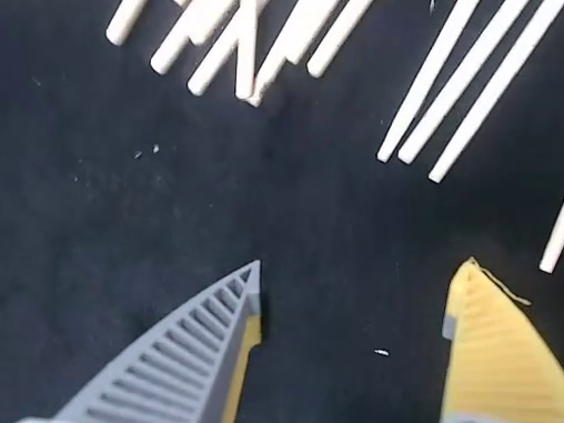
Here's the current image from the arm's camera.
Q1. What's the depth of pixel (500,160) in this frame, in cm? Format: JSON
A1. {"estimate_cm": 18.3}

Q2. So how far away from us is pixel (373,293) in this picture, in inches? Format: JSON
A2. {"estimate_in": 7.7}

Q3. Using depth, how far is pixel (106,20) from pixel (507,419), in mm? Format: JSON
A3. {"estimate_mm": 177}

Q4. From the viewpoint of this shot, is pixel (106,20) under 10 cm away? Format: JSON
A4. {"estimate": false}

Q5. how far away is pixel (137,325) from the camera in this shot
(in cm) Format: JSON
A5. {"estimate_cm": 20.6}

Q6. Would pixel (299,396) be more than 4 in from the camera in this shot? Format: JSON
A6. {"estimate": true}

